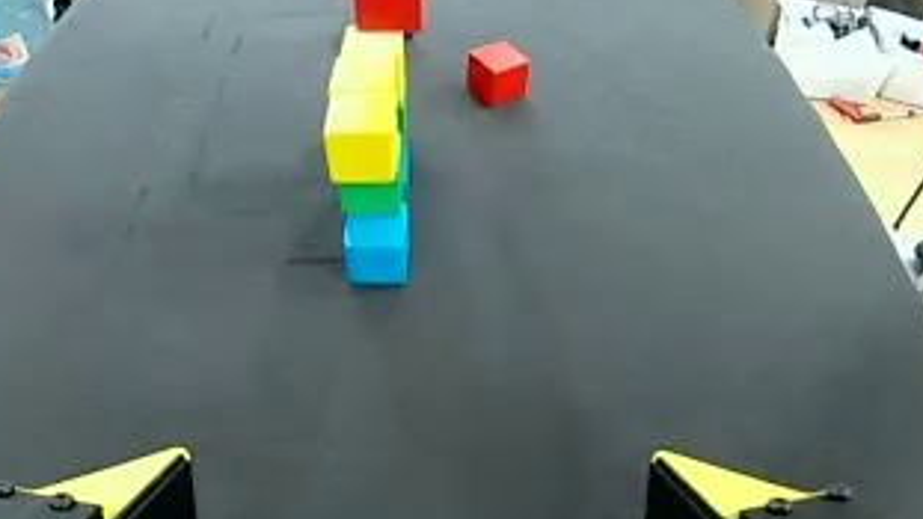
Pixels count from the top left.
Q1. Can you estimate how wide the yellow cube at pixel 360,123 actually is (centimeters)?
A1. ~3.3 cm

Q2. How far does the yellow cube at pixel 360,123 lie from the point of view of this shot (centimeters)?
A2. ~27.6 cm

